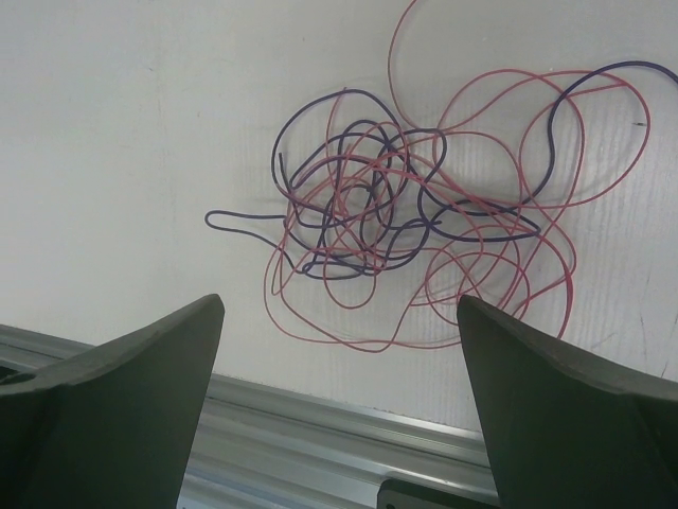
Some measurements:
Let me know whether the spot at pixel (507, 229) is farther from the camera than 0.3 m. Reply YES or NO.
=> NO.
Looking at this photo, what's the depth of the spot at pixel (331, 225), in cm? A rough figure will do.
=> About 24 cm.
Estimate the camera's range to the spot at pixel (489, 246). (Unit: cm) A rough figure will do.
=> About 23 cm.
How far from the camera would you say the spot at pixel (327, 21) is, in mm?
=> About 239 mm.
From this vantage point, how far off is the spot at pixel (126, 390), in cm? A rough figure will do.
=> About 8 cm.
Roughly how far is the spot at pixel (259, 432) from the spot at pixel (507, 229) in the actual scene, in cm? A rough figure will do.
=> About 24 cm.
